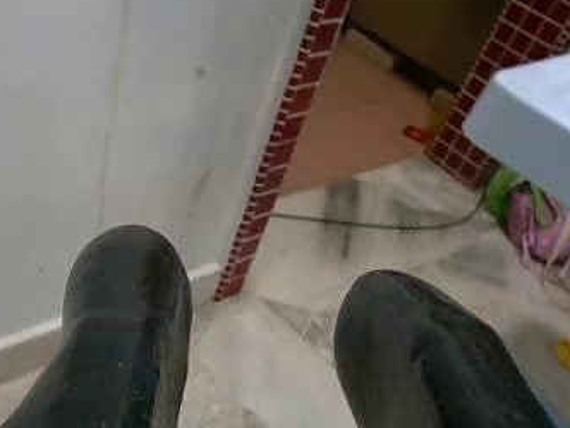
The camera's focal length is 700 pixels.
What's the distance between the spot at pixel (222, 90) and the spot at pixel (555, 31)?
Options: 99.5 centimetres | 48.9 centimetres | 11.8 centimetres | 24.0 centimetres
99.5 centimetres

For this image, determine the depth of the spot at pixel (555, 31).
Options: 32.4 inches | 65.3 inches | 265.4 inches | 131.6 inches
65.3 inches

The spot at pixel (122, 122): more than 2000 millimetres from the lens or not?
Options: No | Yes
No

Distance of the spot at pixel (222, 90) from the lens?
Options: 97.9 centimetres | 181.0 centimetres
97.9 centimetres

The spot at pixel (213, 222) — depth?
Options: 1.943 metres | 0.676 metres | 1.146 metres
1.146 metres

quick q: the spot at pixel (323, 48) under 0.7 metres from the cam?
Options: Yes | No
No

